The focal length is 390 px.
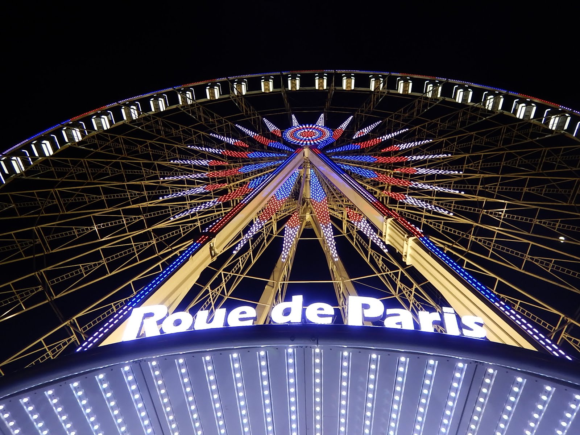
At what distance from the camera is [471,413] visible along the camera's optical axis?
524 centimetres

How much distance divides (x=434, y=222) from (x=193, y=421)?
949 centimetres

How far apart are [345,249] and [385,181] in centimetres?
1996

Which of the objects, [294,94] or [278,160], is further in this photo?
[294,94]

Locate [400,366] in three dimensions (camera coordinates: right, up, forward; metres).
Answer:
(1.47, -1.99, 5.23)

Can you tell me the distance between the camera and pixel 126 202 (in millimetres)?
13414

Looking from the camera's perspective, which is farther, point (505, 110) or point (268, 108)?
point (268, 108)

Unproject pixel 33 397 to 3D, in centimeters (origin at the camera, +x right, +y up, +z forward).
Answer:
(-326, -228, 496)

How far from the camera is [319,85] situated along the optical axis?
58.2 feet

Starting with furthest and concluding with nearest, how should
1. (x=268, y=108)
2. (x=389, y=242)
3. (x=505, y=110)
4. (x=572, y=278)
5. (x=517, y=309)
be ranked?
1. (x=572, y=278)
2. (x=268, y=108)
3. (x=505, y=110)
4. (x=517, y=309)
5. (x=389, y=242)

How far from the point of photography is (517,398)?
489 centimetres

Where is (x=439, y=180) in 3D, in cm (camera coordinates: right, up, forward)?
(501, 123, 1312)

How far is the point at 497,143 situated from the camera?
1605 centimetres

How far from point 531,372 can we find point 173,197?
1087 centimetres

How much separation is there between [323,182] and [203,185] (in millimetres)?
4818

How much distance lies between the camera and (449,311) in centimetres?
679

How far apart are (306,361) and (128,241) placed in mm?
24043

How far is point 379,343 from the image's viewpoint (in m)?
5.05

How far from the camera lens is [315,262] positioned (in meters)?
31.9

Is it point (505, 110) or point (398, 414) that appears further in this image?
point (505, 110)

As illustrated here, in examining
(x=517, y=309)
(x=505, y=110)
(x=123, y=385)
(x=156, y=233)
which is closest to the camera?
(x=123, y=385)

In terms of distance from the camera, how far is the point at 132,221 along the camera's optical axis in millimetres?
12195

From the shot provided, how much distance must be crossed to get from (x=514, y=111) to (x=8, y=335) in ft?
86.5
